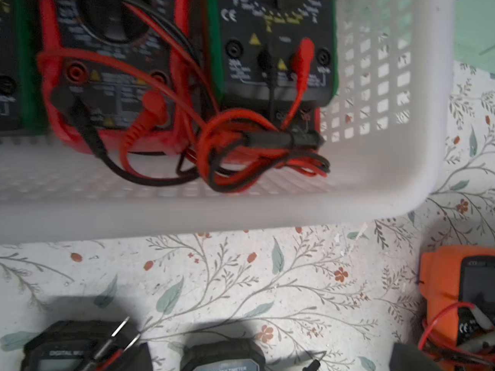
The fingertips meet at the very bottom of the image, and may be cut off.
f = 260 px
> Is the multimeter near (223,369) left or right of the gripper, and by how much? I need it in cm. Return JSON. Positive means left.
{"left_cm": 3.2}
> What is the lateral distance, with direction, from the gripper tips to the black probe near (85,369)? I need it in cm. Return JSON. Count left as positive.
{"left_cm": 11.3}
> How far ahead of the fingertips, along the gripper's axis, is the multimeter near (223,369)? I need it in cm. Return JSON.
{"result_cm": 5.9}
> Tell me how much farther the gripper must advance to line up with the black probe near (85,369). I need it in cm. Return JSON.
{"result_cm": 3.9}
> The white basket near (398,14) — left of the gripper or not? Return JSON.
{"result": false}
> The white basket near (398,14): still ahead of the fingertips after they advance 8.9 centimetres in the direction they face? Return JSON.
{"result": true}
